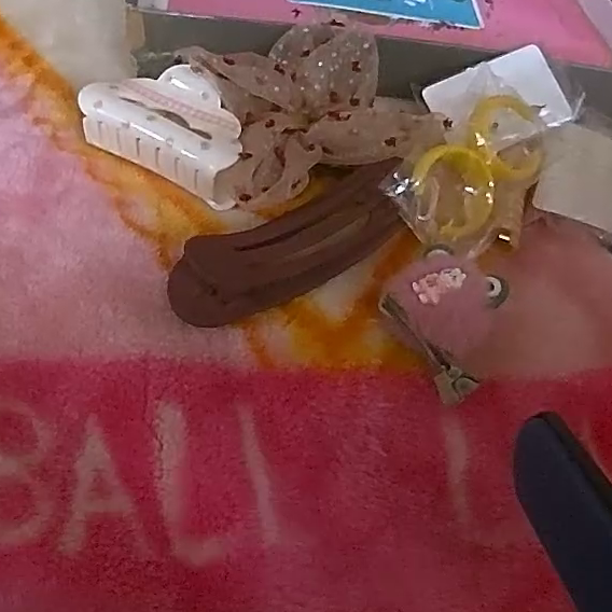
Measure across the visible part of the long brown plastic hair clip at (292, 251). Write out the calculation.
Physical size ≈ 3.1 cm
Opposite edges: (277, 218), (311, 292)
Apparent size = sqrt((311 - 277)^2 + (292 - 218)^2) = 81 px
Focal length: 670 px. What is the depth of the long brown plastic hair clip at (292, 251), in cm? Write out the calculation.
Depth = focal length * physical size / apparent size = 670 * 3.1 / 81 = 25.6 cm
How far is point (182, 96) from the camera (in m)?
0.27
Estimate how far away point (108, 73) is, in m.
0.32
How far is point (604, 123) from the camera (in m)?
0.31
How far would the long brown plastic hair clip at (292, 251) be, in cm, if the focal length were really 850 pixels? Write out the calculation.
Depth = focal length * physical size / apparent size = 850 * 3.1 / 81 = 32.5 cm
